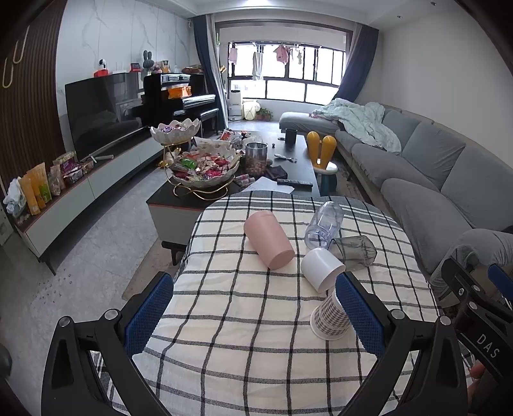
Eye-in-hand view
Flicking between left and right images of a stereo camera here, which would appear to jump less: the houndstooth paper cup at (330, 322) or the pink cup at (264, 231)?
the pink cup
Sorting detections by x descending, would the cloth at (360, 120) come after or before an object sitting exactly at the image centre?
before
